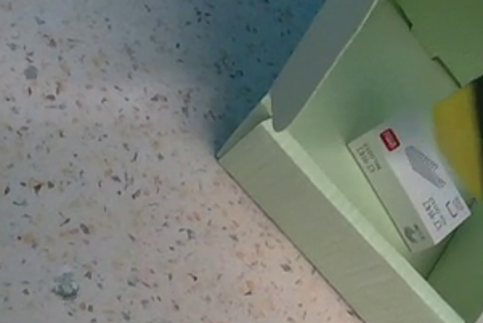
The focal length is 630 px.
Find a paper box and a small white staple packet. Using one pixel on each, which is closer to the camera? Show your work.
Paper box: at (371, 256), depth ≈ 21.0 cm
Small white staple packet: at (409, 182), depth ≈ 25.8 cm
Comparison: 21.0 < 25.8
Answer: paper box
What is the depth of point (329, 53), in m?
0.160
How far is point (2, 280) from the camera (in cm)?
18.0
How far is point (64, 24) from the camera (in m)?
0.213
